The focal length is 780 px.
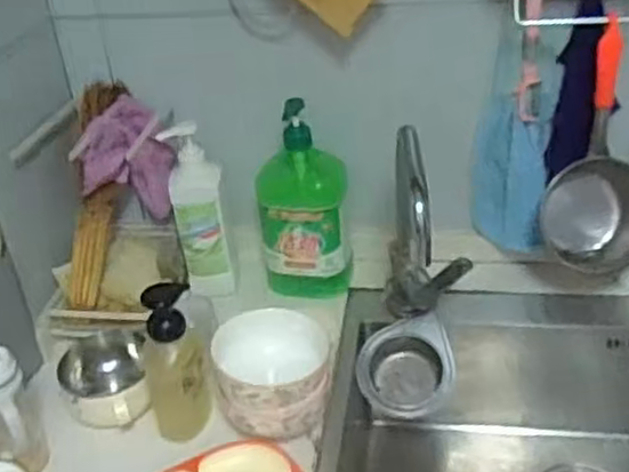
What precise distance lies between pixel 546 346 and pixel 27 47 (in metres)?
0.863

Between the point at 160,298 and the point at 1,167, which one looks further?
the point at 1,167

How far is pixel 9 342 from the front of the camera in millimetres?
1039

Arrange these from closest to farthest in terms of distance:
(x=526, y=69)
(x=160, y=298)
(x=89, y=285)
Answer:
1. (x=160, y=298)
2. (x=526, y=69)
3. (x=89, y=285)

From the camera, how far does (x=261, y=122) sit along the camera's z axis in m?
1.219

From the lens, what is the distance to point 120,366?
1.021m

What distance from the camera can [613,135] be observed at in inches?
43.25

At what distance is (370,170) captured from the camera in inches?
46.66

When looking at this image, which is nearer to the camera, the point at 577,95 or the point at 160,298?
the point at 160,298

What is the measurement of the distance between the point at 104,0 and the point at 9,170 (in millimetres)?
281

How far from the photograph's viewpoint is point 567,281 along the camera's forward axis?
1.121 meters

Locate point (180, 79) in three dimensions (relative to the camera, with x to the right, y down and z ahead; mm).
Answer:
(-206, -241, 1199)

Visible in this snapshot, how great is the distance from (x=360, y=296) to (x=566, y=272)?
0.301 metres

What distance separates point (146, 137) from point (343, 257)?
333mm

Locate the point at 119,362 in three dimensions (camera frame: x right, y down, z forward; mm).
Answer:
(-254, 165, 1020)

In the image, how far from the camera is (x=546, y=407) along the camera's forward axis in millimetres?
1175

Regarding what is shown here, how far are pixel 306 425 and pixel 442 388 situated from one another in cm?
27.0

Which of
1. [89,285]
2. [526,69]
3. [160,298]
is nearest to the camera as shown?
[160,298]

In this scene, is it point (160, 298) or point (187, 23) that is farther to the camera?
point (187, 23)

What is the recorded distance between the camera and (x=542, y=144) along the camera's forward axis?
1085mm

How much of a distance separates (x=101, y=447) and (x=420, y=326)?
463 millimetres

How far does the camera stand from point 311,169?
1.122 m

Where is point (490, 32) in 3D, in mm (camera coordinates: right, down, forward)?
(233, -270, 1030)
